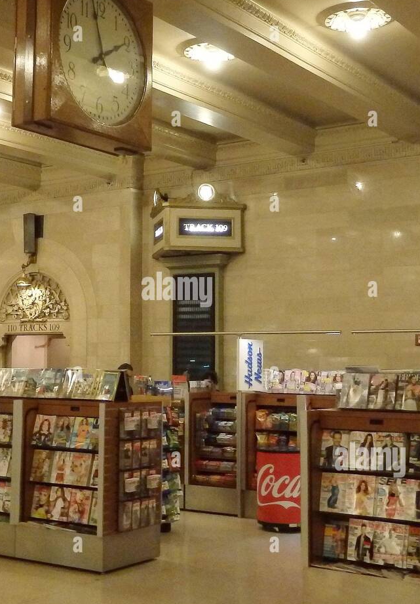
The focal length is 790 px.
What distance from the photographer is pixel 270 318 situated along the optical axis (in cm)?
1127

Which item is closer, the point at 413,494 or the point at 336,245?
the point at 413,494

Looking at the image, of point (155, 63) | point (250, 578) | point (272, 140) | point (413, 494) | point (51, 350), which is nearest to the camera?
point (413, 494)

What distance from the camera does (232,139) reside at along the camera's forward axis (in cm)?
1165

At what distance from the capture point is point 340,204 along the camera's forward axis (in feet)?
35.6

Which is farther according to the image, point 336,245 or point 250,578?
point 336,245

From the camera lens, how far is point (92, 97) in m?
4.88

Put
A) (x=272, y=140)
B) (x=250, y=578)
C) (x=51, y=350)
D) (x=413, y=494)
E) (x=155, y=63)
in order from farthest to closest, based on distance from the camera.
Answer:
1. (x=51, y=350)
2. (x=272, y=140)
3. (x=155, y=63)
4. (x=250, y=578)
5. (x=413, y=494)

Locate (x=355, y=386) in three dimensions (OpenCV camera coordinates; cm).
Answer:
(105, 61, 572)

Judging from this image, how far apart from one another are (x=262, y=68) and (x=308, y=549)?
463 centimetres

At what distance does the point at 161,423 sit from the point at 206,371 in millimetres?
4498

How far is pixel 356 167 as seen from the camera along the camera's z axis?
1078 centimetres

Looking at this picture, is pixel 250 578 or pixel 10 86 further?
pixel 10 86

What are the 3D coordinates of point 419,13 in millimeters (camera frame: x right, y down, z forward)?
(1677, -2311, 6441)

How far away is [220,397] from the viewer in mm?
9700

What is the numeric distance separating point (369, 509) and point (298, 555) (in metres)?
2.05

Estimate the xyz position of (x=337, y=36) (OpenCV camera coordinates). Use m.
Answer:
(1.25, -2.60, 7.82)

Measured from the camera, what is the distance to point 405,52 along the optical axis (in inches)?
326

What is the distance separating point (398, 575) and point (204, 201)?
7.23 metres

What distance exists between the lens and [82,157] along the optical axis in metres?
11.3

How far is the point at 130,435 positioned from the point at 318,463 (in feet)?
5.88

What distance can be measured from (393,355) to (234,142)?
3905 mm

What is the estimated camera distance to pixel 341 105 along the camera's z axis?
8975mm
